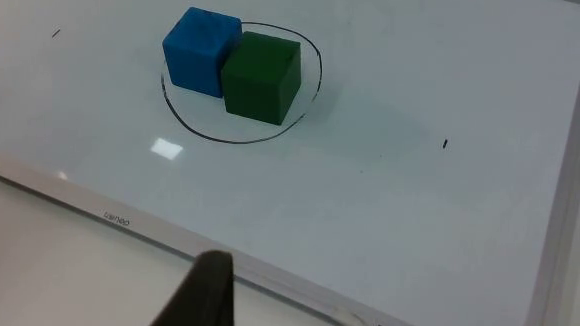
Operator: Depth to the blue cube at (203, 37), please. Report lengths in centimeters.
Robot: The camera is 49.7 cm from the blue cube at (203, 37).
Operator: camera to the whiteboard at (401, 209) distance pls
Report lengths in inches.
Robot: I'd say 17.3 in.
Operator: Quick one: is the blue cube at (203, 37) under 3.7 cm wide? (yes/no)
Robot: no
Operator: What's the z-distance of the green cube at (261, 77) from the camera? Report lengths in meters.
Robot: Looks like 0.464 m.
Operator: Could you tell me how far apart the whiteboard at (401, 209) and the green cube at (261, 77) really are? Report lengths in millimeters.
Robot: That's roughly 142 mm.
